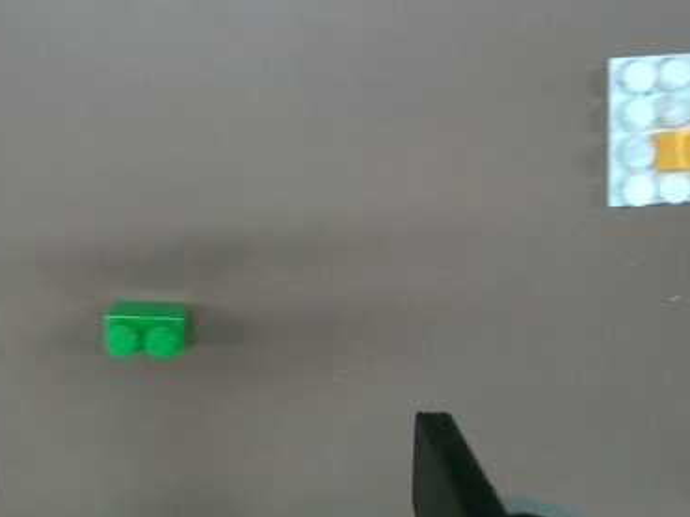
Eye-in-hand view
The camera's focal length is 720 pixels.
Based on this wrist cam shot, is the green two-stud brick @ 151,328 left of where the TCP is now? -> Yep
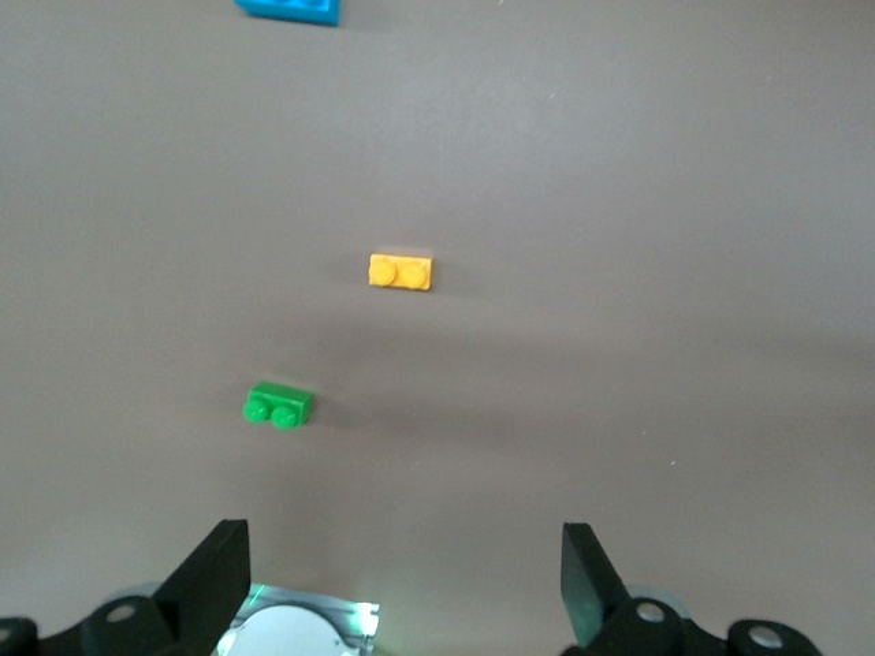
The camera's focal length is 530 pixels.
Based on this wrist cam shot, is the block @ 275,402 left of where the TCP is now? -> Yep
